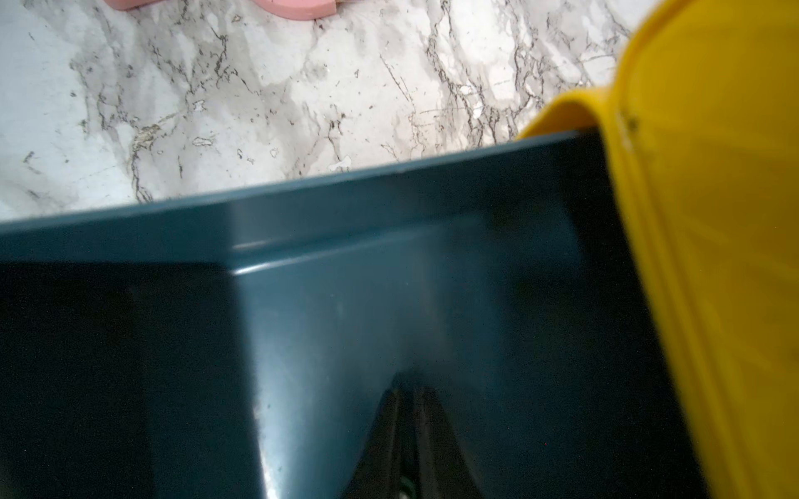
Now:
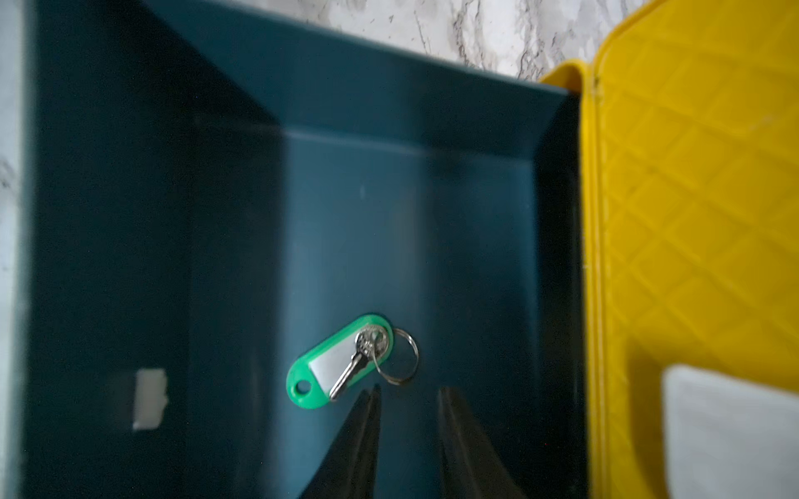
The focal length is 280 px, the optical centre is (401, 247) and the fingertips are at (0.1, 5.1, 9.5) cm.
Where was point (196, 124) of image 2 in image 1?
[132, 295]
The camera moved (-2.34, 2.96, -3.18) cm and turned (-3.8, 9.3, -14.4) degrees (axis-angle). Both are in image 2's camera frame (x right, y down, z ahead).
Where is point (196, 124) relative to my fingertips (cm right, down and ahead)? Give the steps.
Same point in image 1: (132, 295)
Lens distortion: small
Corrected for the turn = (132, 295) rotated by (3.8, -9.3, 14.4) degrees = (26, 196)
Disparity in x = 26 − 196 = -170 px
Pixels from centre = 26 − 401 = -375 px
Depth = (focal length × move right − pixels from centre × move ahead) / disparity = (280 × (-2.34) − (-375) × (-3.18)) / (-170) = (-655.2 − 1192.5) / (-170) = -1847.7 / (-170) = 10.9 cm
Right of the camera ≈ -8.0 cm
Down from the camera ≈ -4.5 cm
From the fingertips = (right, down, depth) − fingertips = (-8.0, -4.5, 10.9) − (0.1, 5.1, 9.5) = (-8.1, -9.6, 1.4) cm
Between the fingers? no
